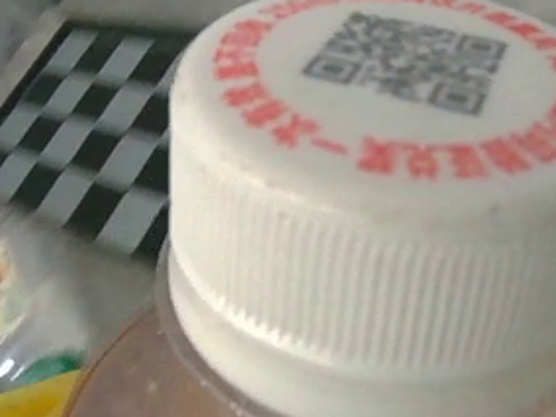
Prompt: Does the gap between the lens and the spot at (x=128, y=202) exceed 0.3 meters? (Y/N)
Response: Y

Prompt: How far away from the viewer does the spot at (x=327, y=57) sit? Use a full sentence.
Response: The range from the camera to the spot at (x=327, y=57) is 0.070 meters.

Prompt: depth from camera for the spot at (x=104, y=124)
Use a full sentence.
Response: The camera is separated from the spot at (x=104, y=124) by 0.595 meters.

